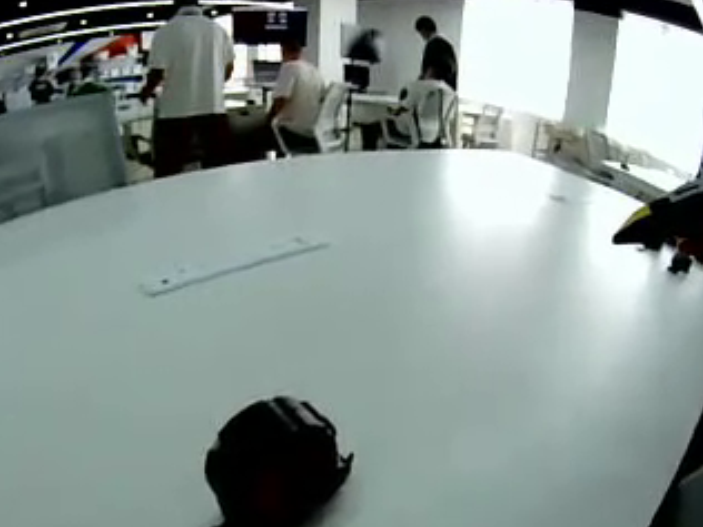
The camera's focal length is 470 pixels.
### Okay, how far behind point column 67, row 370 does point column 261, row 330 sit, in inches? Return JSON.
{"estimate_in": 3.5}

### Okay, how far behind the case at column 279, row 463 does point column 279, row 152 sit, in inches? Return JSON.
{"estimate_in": 143.9}

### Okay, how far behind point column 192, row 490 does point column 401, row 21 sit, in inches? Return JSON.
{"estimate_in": 229.6}

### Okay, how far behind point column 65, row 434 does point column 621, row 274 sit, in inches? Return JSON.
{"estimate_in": 18.4}

